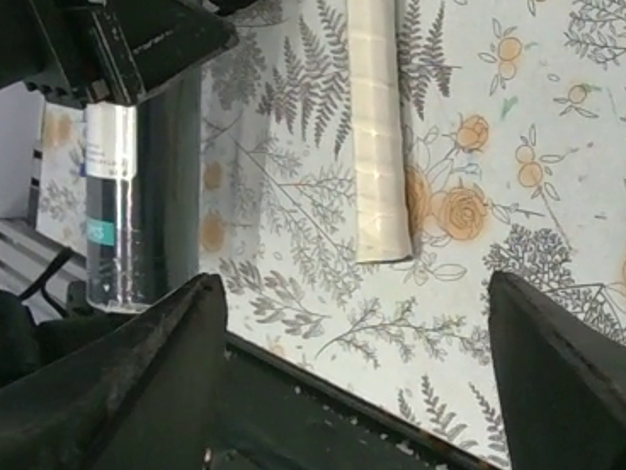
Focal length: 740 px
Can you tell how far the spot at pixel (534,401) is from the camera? About 108 millimeters
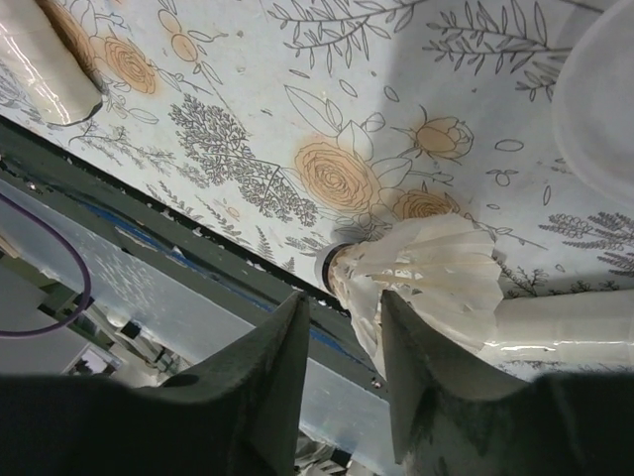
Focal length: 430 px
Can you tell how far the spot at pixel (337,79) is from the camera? About 142 millimeters
